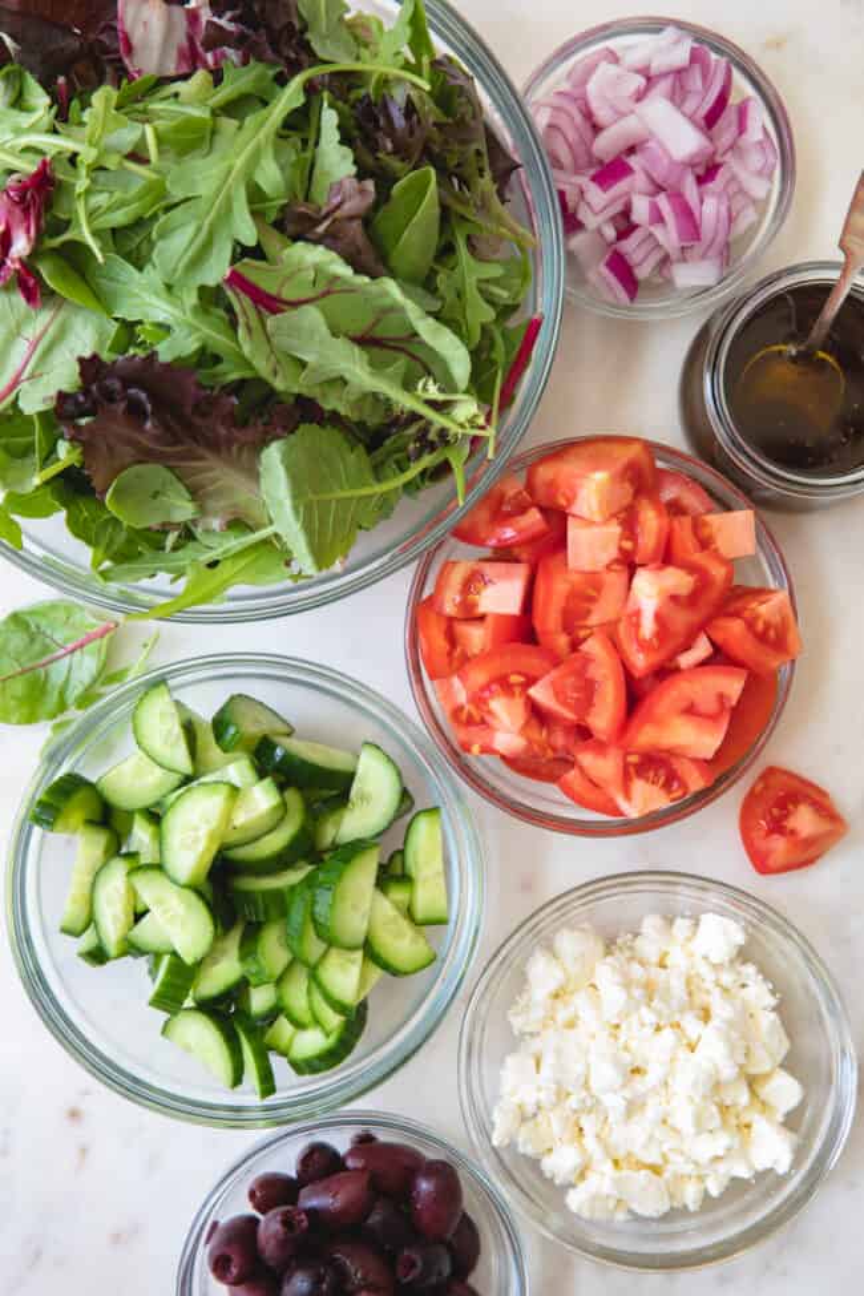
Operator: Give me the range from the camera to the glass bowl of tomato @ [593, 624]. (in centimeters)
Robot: About 64.8 cm.
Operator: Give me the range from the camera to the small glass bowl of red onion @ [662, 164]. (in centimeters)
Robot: About 65.0 cm.
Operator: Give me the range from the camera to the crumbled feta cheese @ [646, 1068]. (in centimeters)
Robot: About 65.4 cm.
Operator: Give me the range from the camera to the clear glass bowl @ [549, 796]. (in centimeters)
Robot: About 68.1 cm.
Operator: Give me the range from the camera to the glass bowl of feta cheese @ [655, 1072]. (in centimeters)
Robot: About 65.1 cm.
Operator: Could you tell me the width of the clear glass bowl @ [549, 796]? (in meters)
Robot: Probably around 0.145 m.
